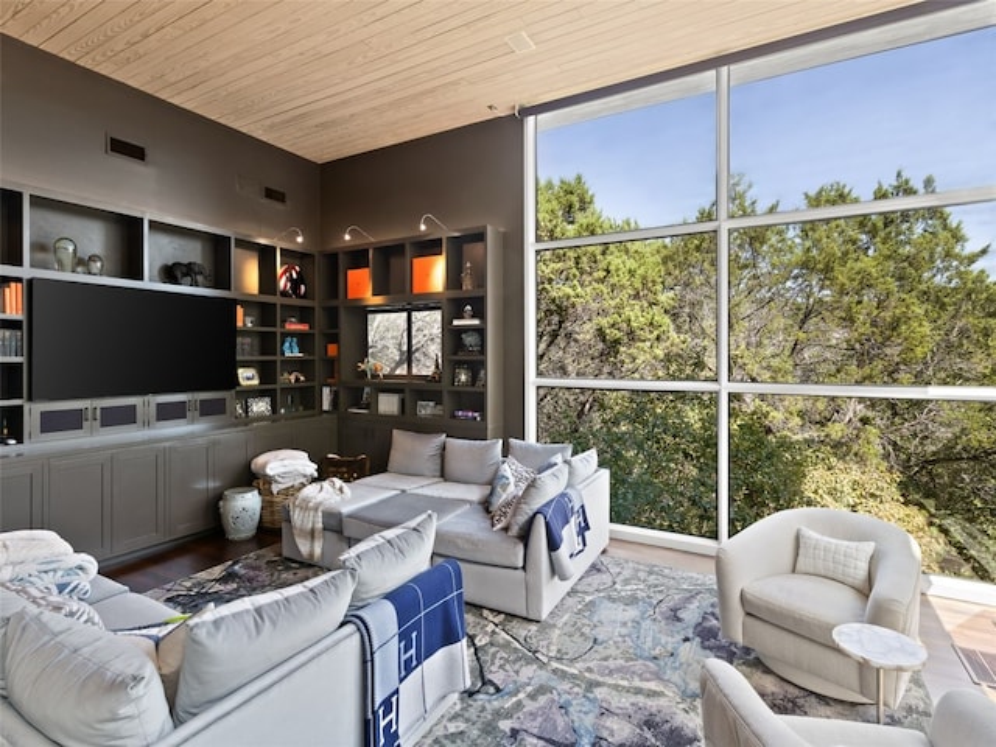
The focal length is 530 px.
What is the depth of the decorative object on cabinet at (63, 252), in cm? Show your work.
Edges: (64, 237), (64, 272)
Real size ≈ 25.0 cm
Size in the image = 272 - 237 = 35 px
Distance from the camera = focal length * real size / size in the image = 530 * 25.0 / 35 = 378.6 cm
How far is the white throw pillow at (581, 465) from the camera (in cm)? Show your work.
Edges: (595, 448), (569, 485)
Real size ≈ 32.9 cm
Size in the image = sqrt((595 - 569)^2 + (485 - 448)^2) = 45 px
Distance from the camera = focal length * real size / size in the image = 530 * 32.9 / 45 = 387.5 cm
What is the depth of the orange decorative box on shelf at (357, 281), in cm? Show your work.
Edges: (359, 267), (359, 299)
Real size ≈ 34.0 cm
Size in the image = 299 - 267 = 32 px
Distance from the camera = focal length * real size / size in the image = 530 * 34.0 / 32 = 563.1 cm
